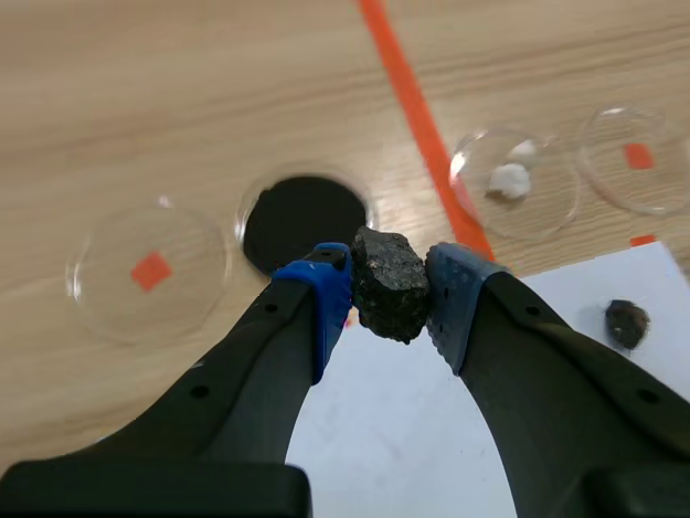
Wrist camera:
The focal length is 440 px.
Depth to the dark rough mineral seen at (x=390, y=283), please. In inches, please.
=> 5.5 inches
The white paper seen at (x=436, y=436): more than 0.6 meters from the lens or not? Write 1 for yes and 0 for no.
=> 0
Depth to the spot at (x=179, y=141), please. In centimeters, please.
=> 30.3 centimeters
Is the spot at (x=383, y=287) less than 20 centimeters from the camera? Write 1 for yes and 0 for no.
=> 1
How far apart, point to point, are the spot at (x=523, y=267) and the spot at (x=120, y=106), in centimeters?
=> 30.1 centimeters
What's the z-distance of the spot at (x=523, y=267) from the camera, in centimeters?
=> 27.4 centimeters
